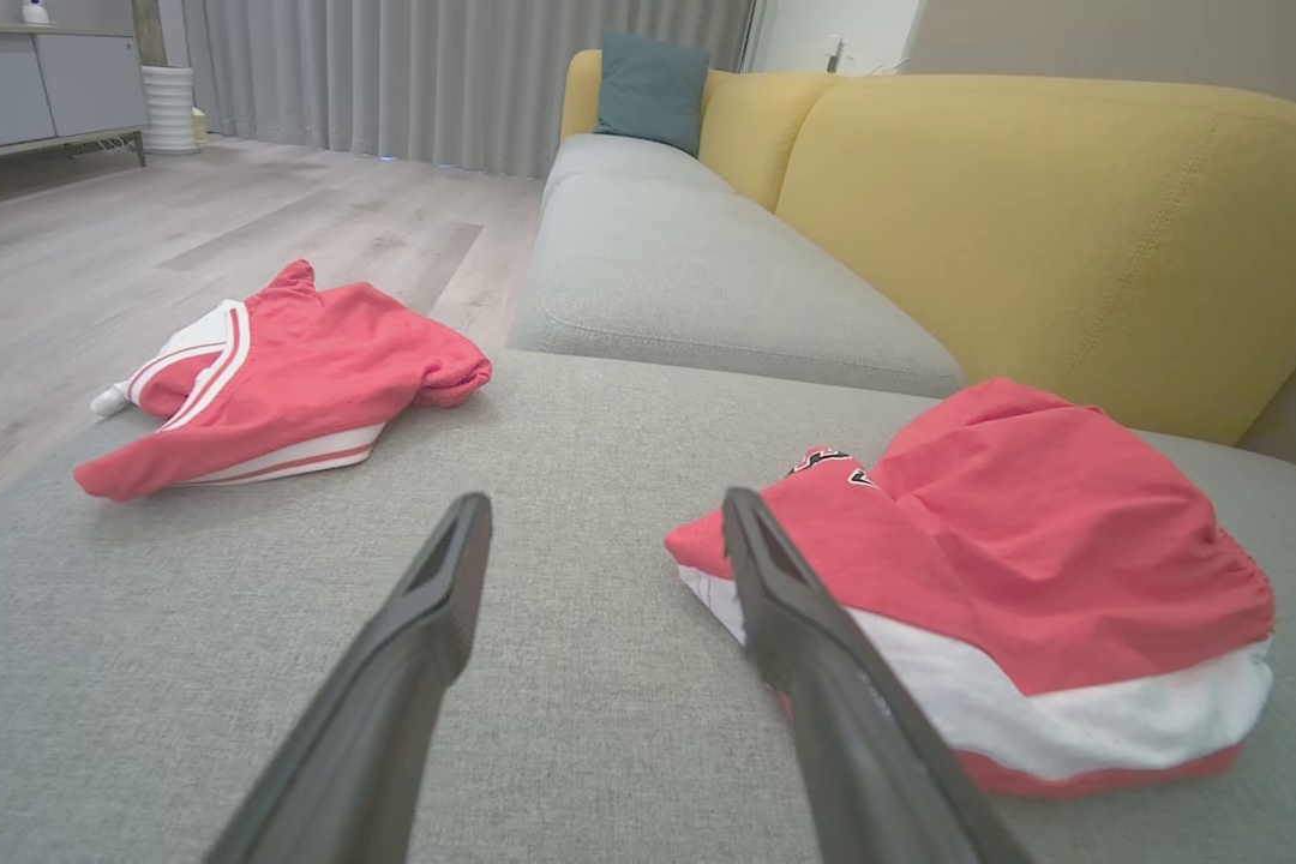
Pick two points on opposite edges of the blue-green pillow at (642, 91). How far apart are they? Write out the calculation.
Actual size ≈ 43.3 cm
Edge pixels: (601, 86), (701, 100)
Apparent size = sqrt((701 - 601)^2 + (100 - 86)^2) = 101 px
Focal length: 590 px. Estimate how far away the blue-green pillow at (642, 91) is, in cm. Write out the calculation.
Depth = focal length * actual size / apparent size = 590 * 43.3 / 101 = 252.9 cm
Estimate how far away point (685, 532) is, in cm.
24.8
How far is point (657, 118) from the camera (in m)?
2.483
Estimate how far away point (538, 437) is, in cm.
34.7
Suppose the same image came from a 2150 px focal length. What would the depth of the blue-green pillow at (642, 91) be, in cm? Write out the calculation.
Depth = focal length * actual size / apparent size = 2150 * 43.3 / 101 = 921.7 cm
